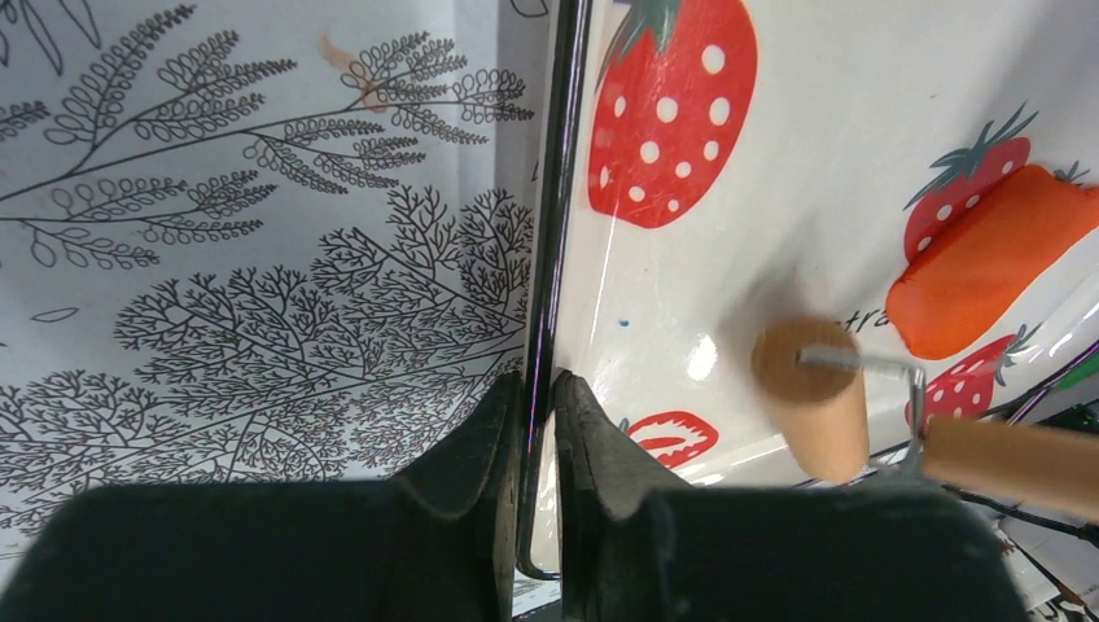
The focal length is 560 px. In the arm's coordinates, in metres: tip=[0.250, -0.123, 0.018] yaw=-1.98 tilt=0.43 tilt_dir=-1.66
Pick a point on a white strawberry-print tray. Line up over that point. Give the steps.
White strawberry-print tray: pixel (910, 96)
Spot straight below the gripper: (544, 386)
Offset right in the image: about 0.103 m
Offset up in the image: about 0.062 m
Image right, in the arm's axes = (cos(yaw), sin(yaw)) = (cos(-1.98), sin(-1.98)) = (-0.398, -0.917)
Image up, in the arm's axes = (-sin(yaw), cos(yaw)) = (0.917, -0.398)
Move = offset right * image right + offset up * image up = 0.103 * (-0.398, -0.917) + 0.062 * (0.917, -0.398) = (0.016, -0.119) m
New position = tip + move = (0.250, -0.123) + (0.016, -0.119) = (0.266, -0.242) m
Distance to move = sqrt(0.016^2 + (-0.119)^2) = 0.120 m
Lined up before the move (within 0.02 m)? 0.120 >= 0.02, so no
